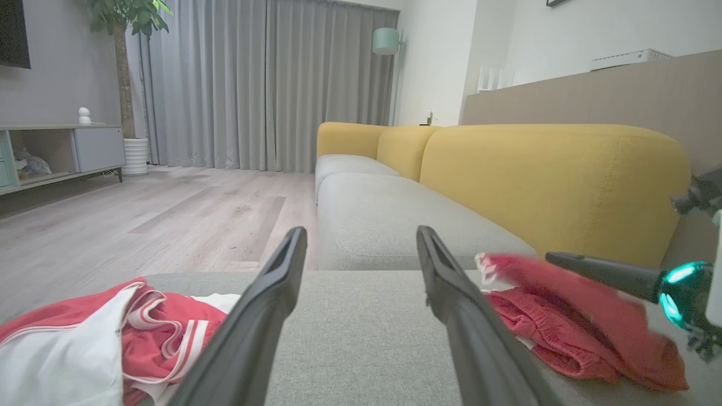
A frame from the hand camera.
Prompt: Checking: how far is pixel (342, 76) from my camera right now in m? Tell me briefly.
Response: In camera coordinates, pixel (342, 76) has a depth of 3.47 m.

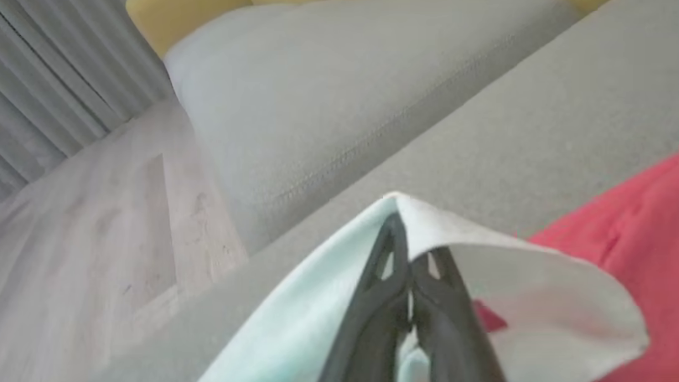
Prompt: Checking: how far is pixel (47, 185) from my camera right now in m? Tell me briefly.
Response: In camera coordinates, pixel (47, 185) has a depth of 2.89 m.

